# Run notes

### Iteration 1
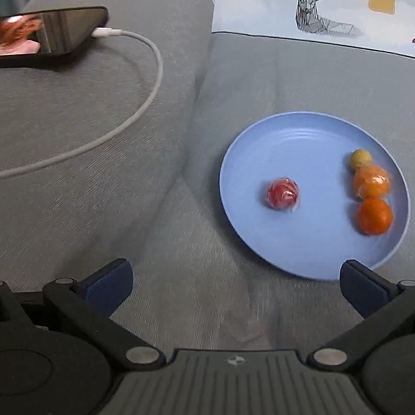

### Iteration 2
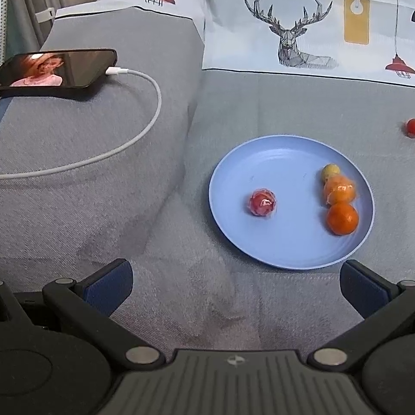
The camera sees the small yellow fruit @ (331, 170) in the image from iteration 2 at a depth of 15.7 inches.
